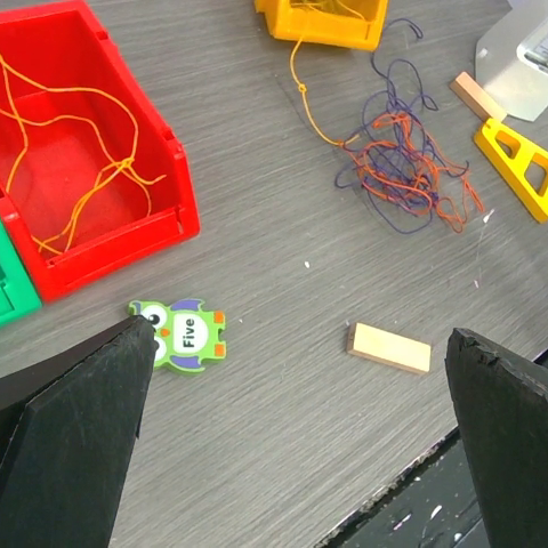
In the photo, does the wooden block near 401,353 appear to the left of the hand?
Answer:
No
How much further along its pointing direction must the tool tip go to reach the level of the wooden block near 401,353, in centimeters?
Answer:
Roughly 14.0 cm.
